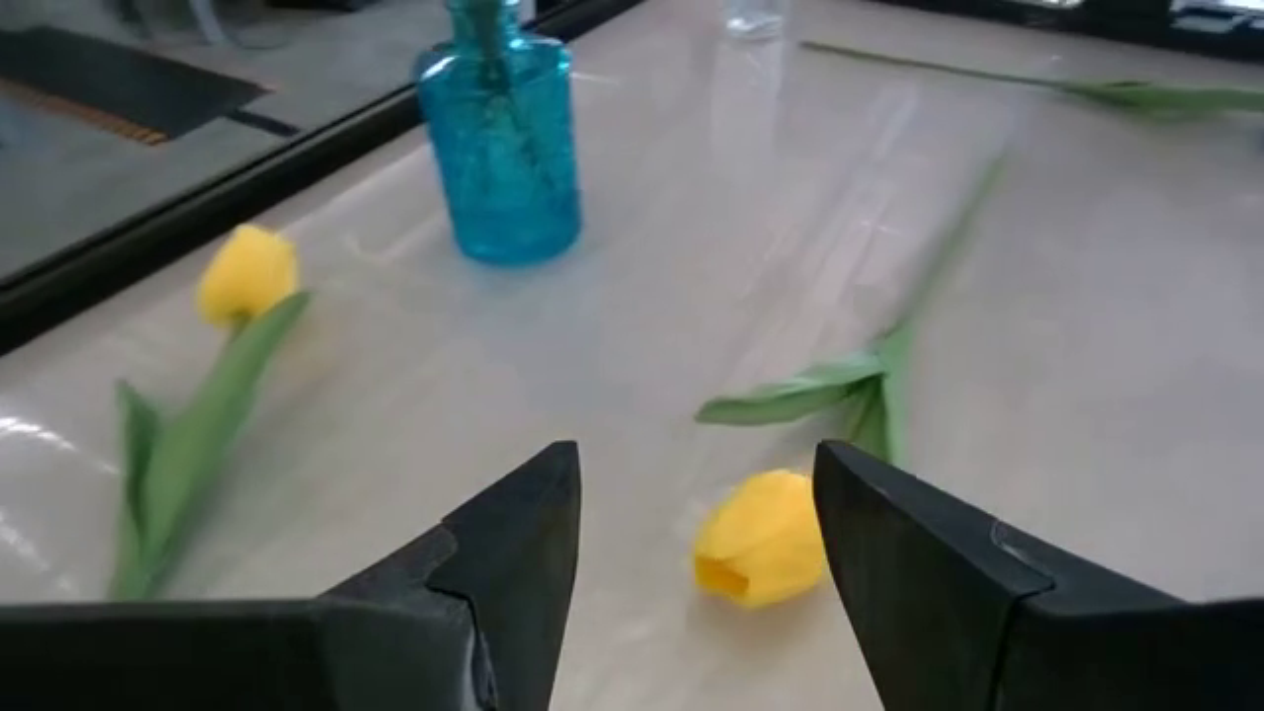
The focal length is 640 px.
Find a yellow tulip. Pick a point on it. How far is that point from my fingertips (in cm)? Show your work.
Where the fingertips would meet: at (697, 473), depth ≈ 11.0 cm
Yellow tulip: at (757, 546), depth ≈ 16.2 cm
Ahead = object depth - fingertip depth = 16.2 - 11.0 = 5.2 cm
Right of the fingertips ≈ 2.0 cm
Down from the fingertips ≈ 2.8 cm
Distance = sqrt(ahead^2 + right^2 + down^2) = sqrt(5.2^2 + 2.0^2 + 2.8^2) = 6.2 cm
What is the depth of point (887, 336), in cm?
25.5
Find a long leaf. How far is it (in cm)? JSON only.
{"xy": [190, 447], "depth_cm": 20.3}
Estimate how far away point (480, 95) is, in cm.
24.6
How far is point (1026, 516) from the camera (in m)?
0.206
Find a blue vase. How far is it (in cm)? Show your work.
Pixel: (494, 78)
Edge pixels: (429, 136), (571, 126)
Size in the image = sqrt((571 - 429)^2 + (136 - 126)^2) = 142 px
Physical size ≈ 5.9 cm
Depth = focal length * physical size / size in the image = 640 * 5.9 / 142 = 26.6 cm
